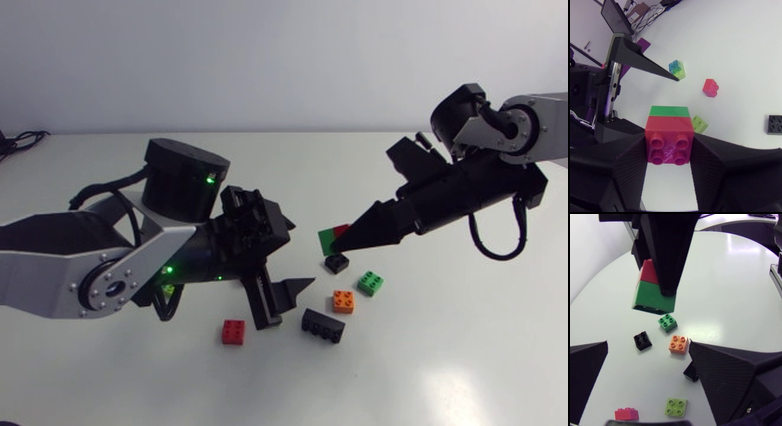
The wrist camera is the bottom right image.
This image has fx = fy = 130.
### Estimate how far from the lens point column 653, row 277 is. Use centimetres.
approximately 10.0 cm

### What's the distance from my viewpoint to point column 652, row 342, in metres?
approximately 0.297 m

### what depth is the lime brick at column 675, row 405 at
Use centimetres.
approximately 18.6 cm

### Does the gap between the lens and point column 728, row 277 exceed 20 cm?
yes

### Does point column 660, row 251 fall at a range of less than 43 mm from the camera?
no

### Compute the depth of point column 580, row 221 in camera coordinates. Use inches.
approximately 19.6 in

